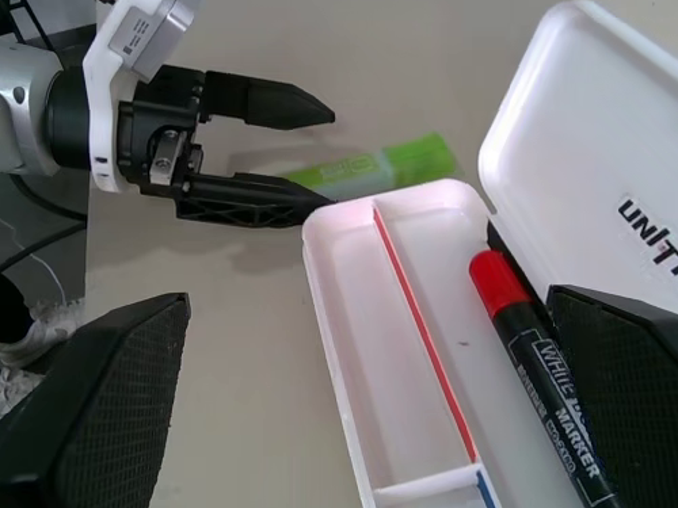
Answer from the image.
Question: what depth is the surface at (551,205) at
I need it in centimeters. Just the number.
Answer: 21.1

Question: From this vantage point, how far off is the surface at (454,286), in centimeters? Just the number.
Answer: 24.0

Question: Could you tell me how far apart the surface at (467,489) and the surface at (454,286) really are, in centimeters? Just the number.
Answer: 8.8

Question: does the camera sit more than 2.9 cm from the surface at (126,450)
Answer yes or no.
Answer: yes

